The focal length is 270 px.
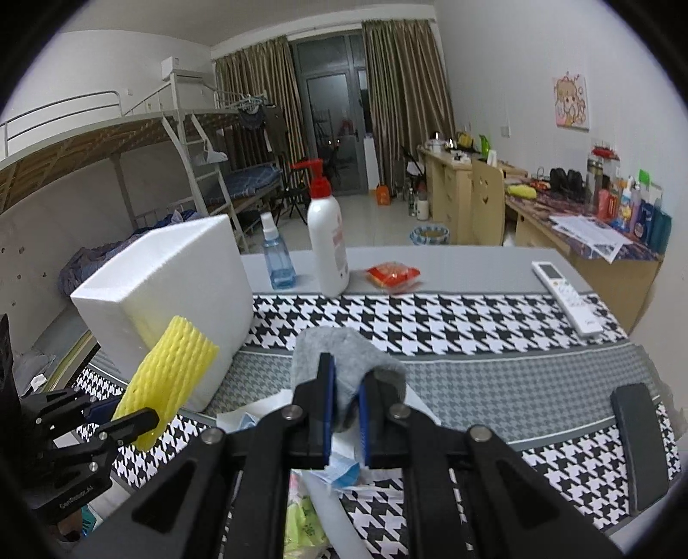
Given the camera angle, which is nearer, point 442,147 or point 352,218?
point 442,147

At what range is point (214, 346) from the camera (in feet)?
0.580

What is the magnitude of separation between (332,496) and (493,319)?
286mm

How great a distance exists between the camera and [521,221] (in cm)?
74.8

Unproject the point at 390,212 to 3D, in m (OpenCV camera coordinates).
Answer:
(0.532, -0.945, 2.962)

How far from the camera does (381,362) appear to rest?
4.43 inches

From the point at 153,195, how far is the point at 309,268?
112.32 inches

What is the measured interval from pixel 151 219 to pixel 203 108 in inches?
80.53

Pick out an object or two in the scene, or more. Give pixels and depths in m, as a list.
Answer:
- houndstooth cloth [451,322]: 0.320 m
- grey sock [339,357]: 0.115 m
- remote [567,299]: 0.289 m
- blue spray bottle [277,257]: 0.412 m
- red snack packet [392,275]: 0.387 m
- white pump bottle [328,246]: 0.353 m

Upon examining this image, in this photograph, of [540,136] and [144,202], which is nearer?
[540,136]

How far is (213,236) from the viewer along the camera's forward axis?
0.263 meters

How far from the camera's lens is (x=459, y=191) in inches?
60.09

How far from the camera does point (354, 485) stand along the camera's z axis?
0.571ft

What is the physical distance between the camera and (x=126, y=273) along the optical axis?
0.272 m

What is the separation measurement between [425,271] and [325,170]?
378.4 cm

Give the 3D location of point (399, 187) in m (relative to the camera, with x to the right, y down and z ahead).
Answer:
(0.727, -1.412, 3.279)

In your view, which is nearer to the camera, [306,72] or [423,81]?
[423,81]

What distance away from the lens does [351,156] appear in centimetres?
353.3
